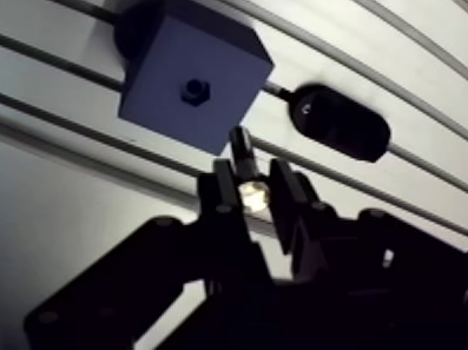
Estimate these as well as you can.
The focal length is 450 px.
Q1. How far do you reckon the blue cube-shaped block at (180, 48) is from the black oval moulded holder at (341, 121)?
A1. 16.9 cm.

